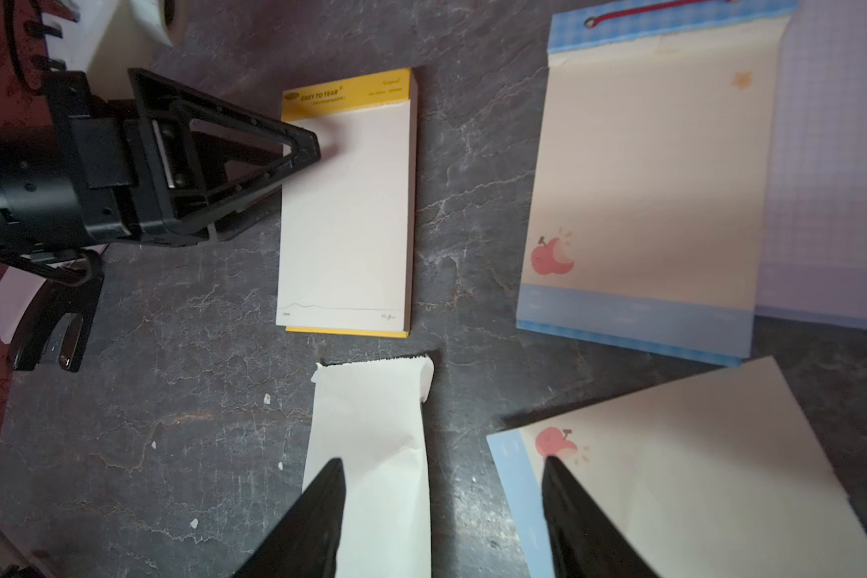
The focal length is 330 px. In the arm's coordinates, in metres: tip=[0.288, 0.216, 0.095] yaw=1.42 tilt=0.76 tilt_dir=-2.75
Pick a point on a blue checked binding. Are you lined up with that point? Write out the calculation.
Blue checked binding: pixel (644, 25)
Spot straight below the gripper: (508, 427)
Gap right in the picture: about 0.071 m
Gap up in the picture: about 0.174 m
Picture right, in the arm's axes = (cos(yaw), sin(yaw)) = (cos(1.42), sin(1.42)) = (0.150, 0.989)
Picture up, in the arm's axes = (-sin(yaw), cos(yaw)) = (-0.989, 0.150)
Move = gap right * picture right + gap up * picture up = 0.071 * (0.150, 0.989) + 0.174 * (-0.989, 0.150) = (-0.161, 0.096) m
Target = tip + move = (0.288, 0.216) + (-0.161, 0.096) = (0.127, 0.312) m
Length of the move = sqrt((-0.161)^2 + 0.096^2) = 0.187 m
Lined up (within 0.02 m)? 0.187 >= 0.02, so no
